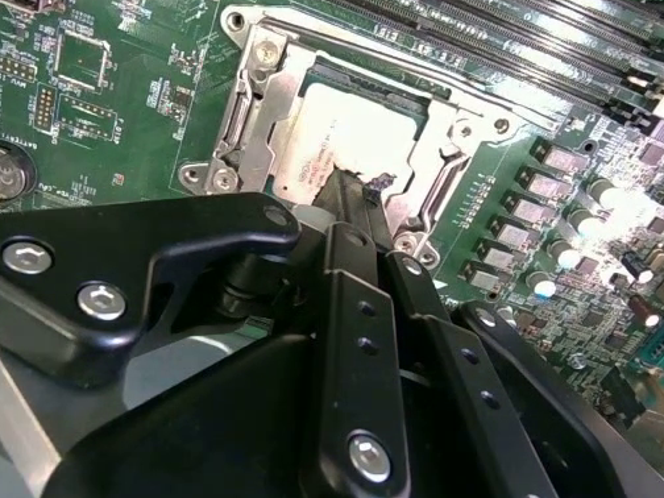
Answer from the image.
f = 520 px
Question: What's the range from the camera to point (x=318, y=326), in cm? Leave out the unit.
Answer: 9.0

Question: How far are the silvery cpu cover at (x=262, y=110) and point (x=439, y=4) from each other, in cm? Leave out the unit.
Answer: 6.3

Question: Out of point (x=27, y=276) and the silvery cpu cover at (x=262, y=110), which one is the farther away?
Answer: silvery cpu cover at (x=262, y=110)

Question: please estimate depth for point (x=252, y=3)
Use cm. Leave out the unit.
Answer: 15.9

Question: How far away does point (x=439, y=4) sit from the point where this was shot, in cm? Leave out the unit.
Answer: 15.7

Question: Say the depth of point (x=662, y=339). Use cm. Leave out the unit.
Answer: 21.8

